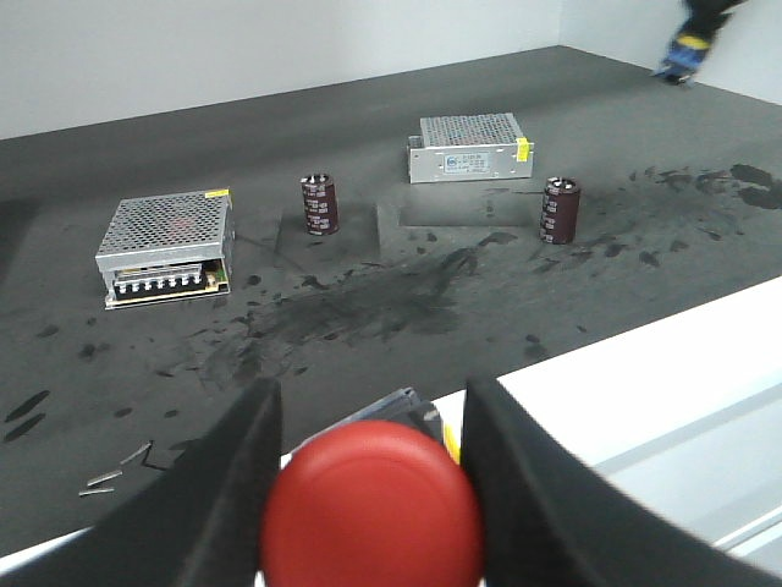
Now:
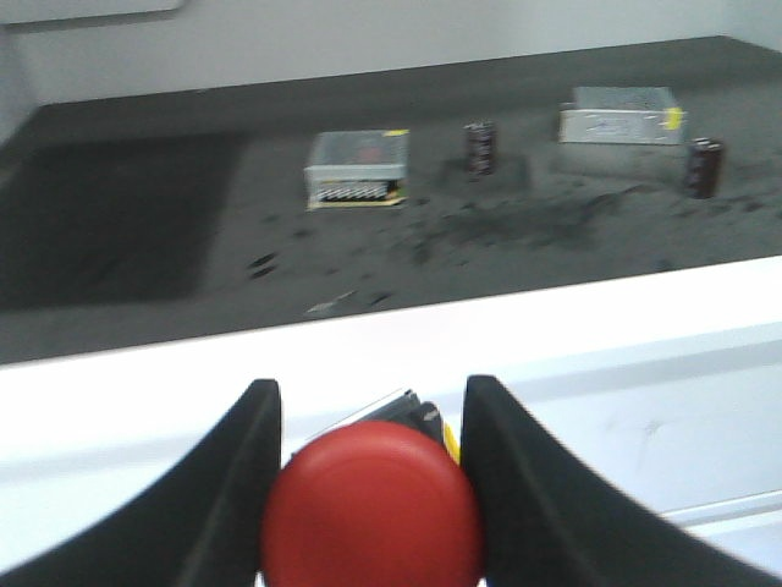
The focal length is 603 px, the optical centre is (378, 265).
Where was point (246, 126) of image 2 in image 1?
[36, 192]
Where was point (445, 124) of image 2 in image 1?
[282, 169]
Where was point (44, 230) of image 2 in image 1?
out of view
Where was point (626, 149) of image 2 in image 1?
[479, 187]
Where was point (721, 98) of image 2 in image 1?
[568, 116]
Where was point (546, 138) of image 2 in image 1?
[395, 179]
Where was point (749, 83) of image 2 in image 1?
[593, 96]
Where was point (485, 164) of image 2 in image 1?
[325, 223]
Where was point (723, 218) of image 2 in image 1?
[589, 268]
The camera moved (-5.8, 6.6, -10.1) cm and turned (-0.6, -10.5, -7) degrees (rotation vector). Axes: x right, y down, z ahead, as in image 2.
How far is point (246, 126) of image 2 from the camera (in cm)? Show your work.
Match in image 1: (36, 192)
Lens distortion: small
Corrected for the turn = (36, 192) rotated by (0.6, 10.5, 7) degrees = (180, 160)
Parallax in x = 180 - 246 = -66 px
Pixels from centre = 180 - 378 = -198 px
Depth = (focal length * move right - pixels from centre * move ahead) / parallax = (603 * (-5.8) - (-198) * (-10.1)) / (-66) = (-3497.4 - 1999.8) / (-66) = -5497.2 / (-66) = 83.3 cm
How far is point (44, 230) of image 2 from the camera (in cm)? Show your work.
Match in image 1: out of view, so can't triangulate
Depth: about 60.1 cm
